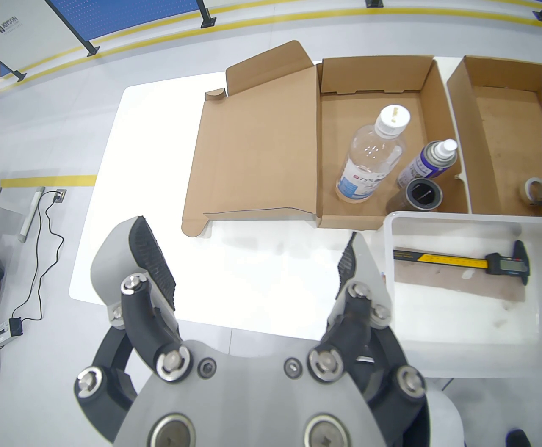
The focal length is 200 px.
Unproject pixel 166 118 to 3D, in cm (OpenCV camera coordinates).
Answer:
(-23.3, -27.6, 51.1)

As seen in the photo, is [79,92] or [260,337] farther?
[79,92]

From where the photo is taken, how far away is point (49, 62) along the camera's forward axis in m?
2.298

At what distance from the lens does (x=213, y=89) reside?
502 millimetres

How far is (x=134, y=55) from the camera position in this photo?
1896mm

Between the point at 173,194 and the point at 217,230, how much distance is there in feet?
0.460

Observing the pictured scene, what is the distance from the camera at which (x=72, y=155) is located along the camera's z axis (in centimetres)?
167.6

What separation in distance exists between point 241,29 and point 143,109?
1830 millimetres

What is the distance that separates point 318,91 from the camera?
0.379m

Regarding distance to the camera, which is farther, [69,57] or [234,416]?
[69,57]

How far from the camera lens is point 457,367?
11.11 inches

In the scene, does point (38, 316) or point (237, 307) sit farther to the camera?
point (38, 316)

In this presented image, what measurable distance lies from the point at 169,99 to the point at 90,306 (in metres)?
1.404

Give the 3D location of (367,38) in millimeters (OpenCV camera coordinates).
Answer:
(822, -1388, 1392)

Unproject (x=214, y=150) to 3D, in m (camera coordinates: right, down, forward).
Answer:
(-0.092, -0.164, 0.442)

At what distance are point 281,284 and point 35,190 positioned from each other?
236.5 centimetres

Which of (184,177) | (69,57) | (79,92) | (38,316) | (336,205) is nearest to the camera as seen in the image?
(336,205)

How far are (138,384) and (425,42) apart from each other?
2.884 metres

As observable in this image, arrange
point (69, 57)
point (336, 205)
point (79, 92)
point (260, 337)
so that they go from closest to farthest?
point (336, 205) → point (260, 337) → point (79, 92) → point (69, 57)

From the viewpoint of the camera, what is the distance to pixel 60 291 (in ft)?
4.371

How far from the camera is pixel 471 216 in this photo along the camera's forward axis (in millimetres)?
244

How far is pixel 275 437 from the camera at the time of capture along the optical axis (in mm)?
46

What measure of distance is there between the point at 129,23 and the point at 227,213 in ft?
9.320
